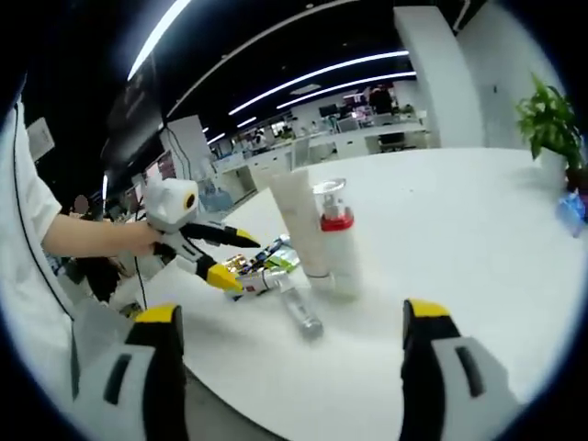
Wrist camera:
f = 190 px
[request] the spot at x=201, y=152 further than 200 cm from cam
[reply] Yes
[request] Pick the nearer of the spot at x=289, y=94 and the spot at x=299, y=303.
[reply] spot at x=299, y=303
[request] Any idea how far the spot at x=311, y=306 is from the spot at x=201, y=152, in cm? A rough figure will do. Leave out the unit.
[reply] 508
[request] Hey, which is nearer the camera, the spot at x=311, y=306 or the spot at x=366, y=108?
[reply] spot at x=311, y=306
